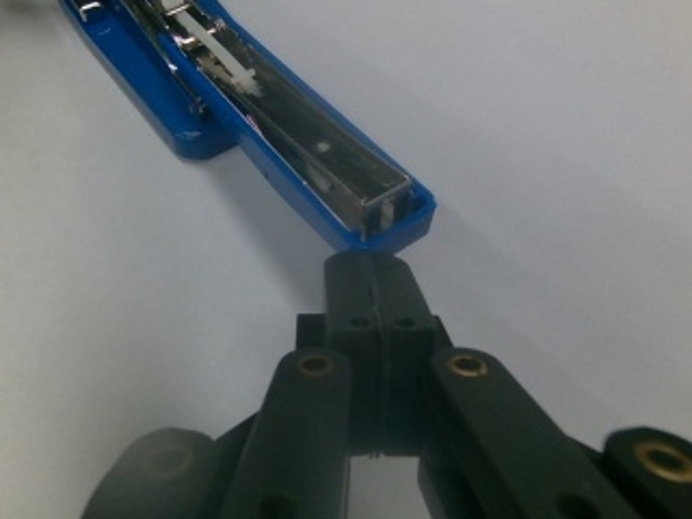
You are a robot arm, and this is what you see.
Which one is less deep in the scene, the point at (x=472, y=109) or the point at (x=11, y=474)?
The point at (x=11, y=474)
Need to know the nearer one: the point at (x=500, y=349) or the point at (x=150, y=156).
The point at (x=500, y=349)
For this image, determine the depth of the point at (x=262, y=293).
14.5 centimeters
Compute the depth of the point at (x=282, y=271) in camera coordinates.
14.9 centimeters
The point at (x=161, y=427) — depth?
12.5 centimeters
